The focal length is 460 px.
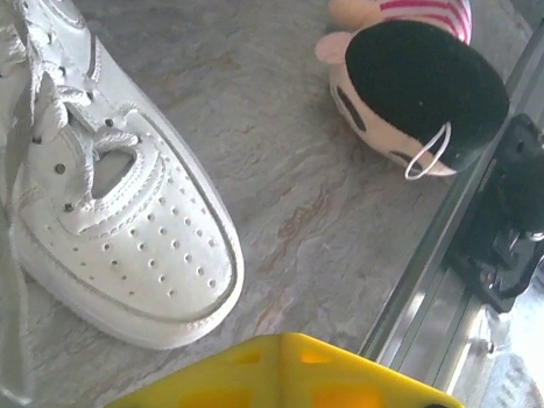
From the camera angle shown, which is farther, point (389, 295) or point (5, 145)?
point (389, 295)

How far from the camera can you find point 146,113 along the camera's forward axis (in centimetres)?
21.2

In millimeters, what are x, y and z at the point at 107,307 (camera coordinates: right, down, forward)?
(-67, 42, 188)

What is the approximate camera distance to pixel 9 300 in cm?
20.7

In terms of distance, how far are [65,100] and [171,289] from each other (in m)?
0.08

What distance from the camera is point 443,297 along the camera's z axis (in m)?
0.34

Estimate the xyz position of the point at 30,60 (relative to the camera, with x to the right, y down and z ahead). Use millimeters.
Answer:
(-83, -49, 153)

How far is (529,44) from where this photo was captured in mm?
506

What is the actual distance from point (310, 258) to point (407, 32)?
0.15 meters

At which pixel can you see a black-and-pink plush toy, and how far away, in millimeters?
(415, 82), 267 millimeters

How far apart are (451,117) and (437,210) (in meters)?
0.11

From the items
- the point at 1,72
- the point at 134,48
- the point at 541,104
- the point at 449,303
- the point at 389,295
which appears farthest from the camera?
the point at 541,104

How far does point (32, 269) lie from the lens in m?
0.20

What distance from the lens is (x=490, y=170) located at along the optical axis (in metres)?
0.40

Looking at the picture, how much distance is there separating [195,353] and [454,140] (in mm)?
190

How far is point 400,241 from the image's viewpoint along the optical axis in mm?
332

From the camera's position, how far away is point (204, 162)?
0.890 ft

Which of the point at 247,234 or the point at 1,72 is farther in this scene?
the point at 247,234
